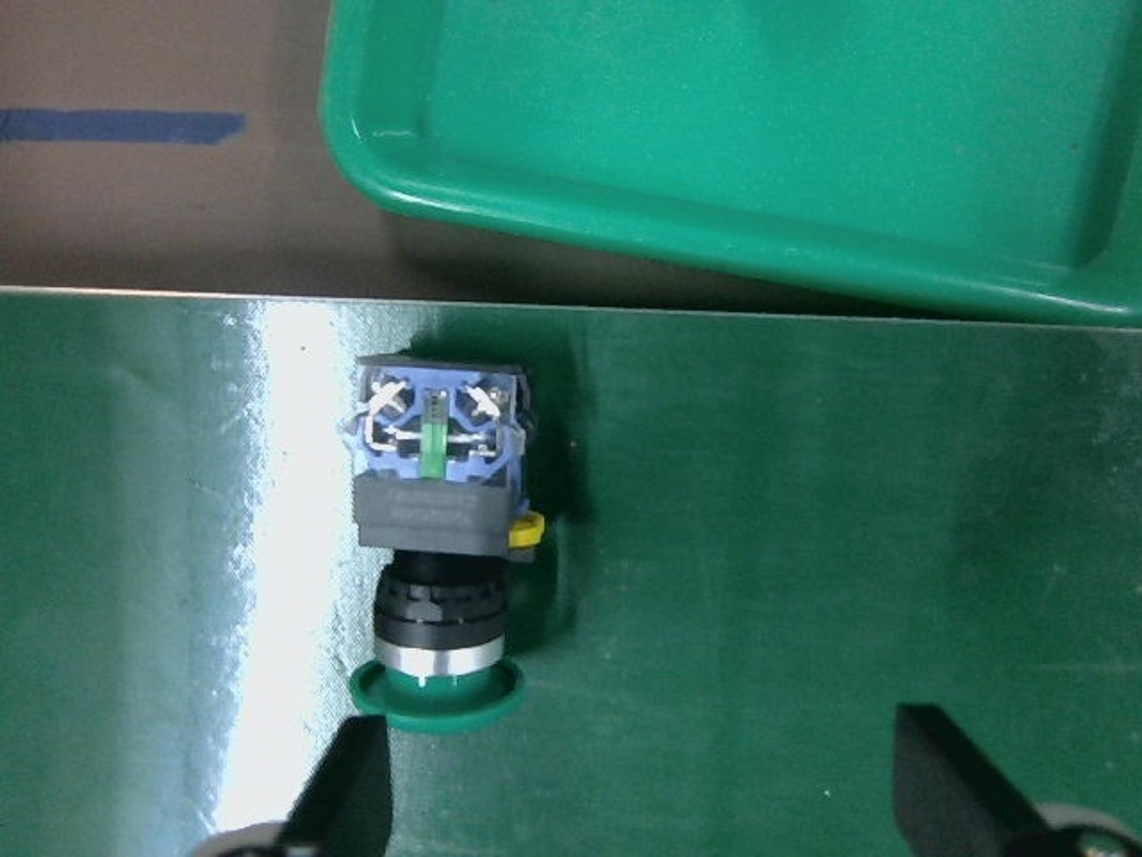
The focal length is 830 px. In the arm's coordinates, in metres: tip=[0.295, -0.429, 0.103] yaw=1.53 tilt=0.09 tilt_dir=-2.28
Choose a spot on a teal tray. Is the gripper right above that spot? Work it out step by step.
Teal tray: pixel (934, 156)
Spot straight below the gripper: (636, 663)
Error right in the picture ≈ 0.089 m
Error up in the picture ≈ 0.131 m
Picture right, in the arm's axes = (cos(yaw), sin(yaw)) = (cos(1.53), sin(1.53)) = (0.041, 0.999)
Picture up, in the arm's axes = (-sin(yaw), cos(yaw)) = (-0.999, 0.041)
Move = error right × picture right + error up × picture up = 0.089 × (0.041, 0.999) + 0.131 × (-0.999, 0.041) = (-0.127, 0.094) m
New position = tip + move = (0.295, -0.429) + (-0.127, 0.094) = (0.168, -0.335) m
Length of the move = √((-0.127)² + 0.094²) = 0.158 m
Lined up (within 0.02 m)? 0.158 ≥ 0.02, so no
